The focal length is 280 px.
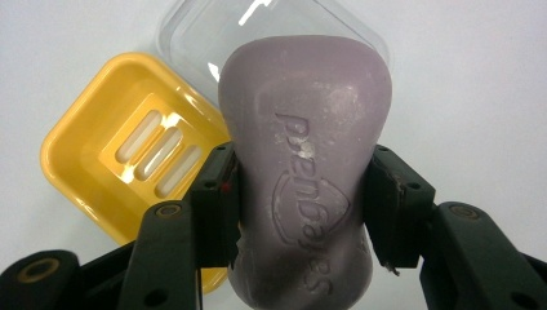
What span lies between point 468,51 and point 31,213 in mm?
316

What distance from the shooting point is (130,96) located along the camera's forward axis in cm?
17.3

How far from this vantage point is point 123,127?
0.18 meters

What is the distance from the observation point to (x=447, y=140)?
18.3cm

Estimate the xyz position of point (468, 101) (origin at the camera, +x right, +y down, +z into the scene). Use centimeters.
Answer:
(12.7, -3.5, 18.1)

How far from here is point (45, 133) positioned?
193 millimetres

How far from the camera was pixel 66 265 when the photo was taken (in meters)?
0.05

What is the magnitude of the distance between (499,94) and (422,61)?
2.14 inches

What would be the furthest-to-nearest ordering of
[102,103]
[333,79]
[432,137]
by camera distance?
[432,137] → [102,103] → [333,79]

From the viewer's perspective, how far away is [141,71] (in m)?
0.16

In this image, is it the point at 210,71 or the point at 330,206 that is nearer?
the point at 330,206

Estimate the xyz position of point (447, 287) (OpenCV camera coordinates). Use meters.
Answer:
(0.039, 0.029, 0.062)

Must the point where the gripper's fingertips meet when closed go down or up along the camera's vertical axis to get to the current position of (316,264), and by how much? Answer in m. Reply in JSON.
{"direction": "down", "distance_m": 0.028}

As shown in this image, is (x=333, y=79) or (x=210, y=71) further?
(x=210, y=71)

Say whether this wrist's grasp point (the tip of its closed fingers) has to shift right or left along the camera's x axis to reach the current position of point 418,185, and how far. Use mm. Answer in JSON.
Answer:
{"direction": "right", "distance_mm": 26}

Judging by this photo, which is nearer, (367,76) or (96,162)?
(367,76)

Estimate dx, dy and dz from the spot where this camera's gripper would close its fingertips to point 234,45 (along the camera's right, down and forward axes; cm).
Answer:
(-3.6, -7.5, 7.4)

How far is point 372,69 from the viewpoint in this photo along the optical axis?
74 mm

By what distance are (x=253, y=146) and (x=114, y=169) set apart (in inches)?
5.63

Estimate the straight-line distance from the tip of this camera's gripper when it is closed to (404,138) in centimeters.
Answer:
10.6

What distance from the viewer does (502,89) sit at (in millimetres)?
180

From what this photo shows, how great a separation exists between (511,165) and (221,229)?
20.2 centimetres

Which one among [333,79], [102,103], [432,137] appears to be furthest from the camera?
[432,137]

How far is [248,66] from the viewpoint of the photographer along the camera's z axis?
73mm

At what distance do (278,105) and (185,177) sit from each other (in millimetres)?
130

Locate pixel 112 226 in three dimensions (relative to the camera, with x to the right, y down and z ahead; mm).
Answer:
(-91, 40, 157)

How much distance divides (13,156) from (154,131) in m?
0.11
